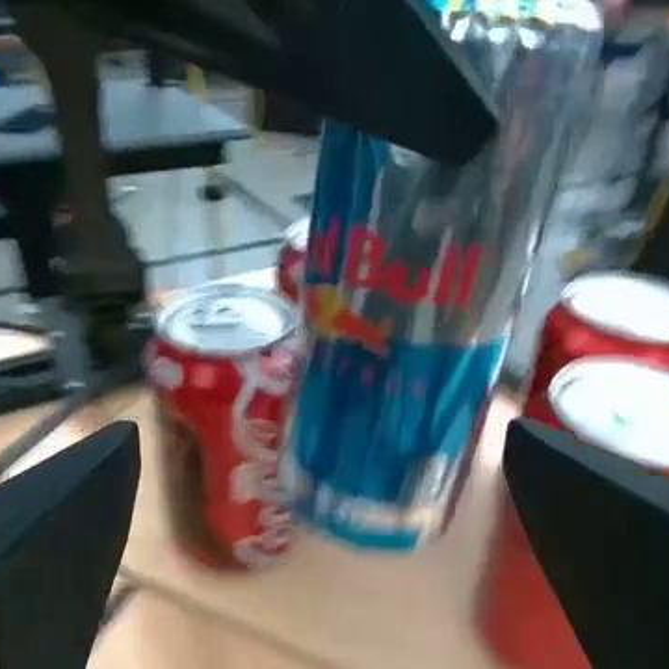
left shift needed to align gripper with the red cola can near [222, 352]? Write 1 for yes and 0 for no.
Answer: 1
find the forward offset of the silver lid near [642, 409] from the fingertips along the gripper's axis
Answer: Along where the gripper points, the separation between its tips and the silver lid near [642, 409] is 3.1 inches.
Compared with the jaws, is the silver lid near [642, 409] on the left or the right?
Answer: The side of the gripper that the silver lid near [642, 409] is on is the right.
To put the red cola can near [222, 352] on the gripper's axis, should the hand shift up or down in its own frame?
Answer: For pointing at the red cola can near [222, 352], the required vertical shift in the tool frame is down.
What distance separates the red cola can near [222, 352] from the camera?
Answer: The red cola can near [222, 352] has a depth from the camera of 8.8 inches.
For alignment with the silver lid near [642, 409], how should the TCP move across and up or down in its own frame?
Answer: Aligning the claw with the silver lid near [642, 409] in the gripper's own frame takes 4.3 inches right and 1.4 inches down.
